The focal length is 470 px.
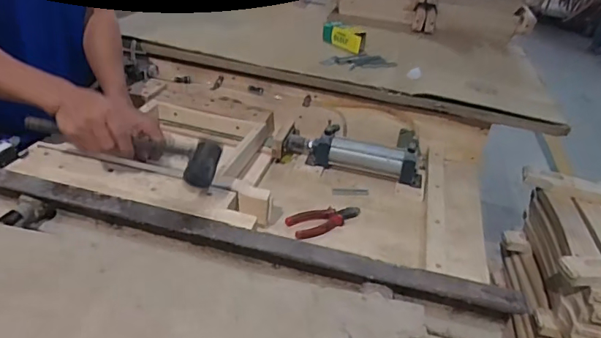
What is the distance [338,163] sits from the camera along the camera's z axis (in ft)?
3.472

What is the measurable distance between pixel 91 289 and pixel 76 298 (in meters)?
0.019

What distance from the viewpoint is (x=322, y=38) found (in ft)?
4.452

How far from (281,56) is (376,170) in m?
0.425

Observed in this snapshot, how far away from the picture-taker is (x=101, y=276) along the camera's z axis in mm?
561

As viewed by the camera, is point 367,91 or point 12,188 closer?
point 12,188

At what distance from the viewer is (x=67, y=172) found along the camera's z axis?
81.2cm

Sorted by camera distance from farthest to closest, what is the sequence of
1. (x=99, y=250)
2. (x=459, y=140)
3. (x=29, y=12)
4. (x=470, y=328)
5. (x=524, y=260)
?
(x=524, y=260)
(x=459, y=140)
(x=29, y=12)
(x=470, y=328)
(x=99, y=250)

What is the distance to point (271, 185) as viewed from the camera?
0.963m

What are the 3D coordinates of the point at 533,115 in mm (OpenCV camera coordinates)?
(509, -116, 1021)

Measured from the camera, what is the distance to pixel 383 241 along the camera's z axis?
86.4cm

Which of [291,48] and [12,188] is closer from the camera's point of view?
[12,188]

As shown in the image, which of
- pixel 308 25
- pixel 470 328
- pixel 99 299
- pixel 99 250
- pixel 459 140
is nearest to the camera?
pixel 99 299

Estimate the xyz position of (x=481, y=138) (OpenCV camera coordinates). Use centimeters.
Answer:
(43.2, -7.2, 111.5)

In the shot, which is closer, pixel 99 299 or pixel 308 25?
pixel 99 299

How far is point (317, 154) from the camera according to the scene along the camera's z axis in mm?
1051

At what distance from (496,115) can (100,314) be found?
88.8 cm

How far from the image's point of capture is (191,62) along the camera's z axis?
4.004 ft

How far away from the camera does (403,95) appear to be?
1108mm

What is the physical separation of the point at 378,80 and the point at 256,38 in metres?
0.413

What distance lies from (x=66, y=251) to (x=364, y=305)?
14.85 inches

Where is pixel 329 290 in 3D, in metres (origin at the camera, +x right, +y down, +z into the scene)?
(0.036, 0.151, 0.578)

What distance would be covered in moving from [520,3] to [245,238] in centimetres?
135.0
